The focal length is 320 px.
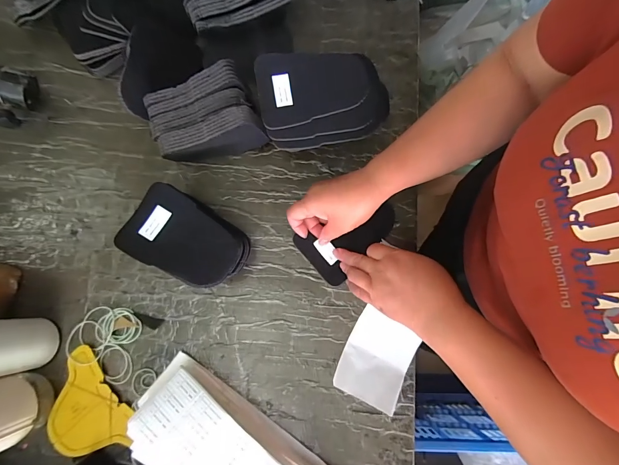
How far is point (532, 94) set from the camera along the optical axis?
1.043ft

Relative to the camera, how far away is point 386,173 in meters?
0.365

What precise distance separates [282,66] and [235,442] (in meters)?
0.455

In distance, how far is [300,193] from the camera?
0.475 meters

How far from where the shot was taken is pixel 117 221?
0.466 m

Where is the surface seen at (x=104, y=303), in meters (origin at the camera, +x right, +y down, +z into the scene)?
(-0.284, 0.098, 0.441)

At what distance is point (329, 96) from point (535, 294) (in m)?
0.309

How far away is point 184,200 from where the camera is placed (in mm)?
394

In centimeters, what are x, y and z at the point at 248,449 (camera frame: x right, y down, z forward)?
(-7.0, 24.8, 36.4)

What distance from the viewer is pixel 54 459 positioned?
1.295 ft

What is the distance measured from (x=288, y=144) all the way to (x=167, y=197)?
0.539 feet

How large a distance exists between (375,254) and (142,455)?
0.358m

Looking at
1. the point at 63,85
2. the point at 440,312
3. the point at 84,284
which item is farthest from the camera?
the point at 63,85

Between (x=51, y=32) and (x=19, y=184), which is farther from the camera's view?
(x=51, y=32)

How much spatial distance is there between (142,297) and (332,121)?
0.351 m

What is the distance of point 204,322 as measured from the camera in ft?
1.436

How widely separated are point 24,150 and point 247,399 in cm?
49.6

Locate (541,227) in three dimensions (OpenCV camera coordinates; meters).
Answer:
(0.168, -0.003, 0.230)

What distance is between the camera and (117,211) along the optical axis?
18.45 inches

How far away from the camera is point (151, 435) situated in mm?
366

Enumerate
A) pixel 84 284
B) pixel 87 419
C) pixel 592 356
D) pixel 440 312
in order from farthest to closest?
1. pixel 84 284
2. pixel 87 419
3. pixel 440 312
4. pixel 592 356

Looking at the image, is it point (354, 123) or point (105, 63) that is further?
point (105, 63)

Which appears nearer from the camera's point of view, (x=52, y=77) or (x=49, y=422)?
(x=49, y=422)
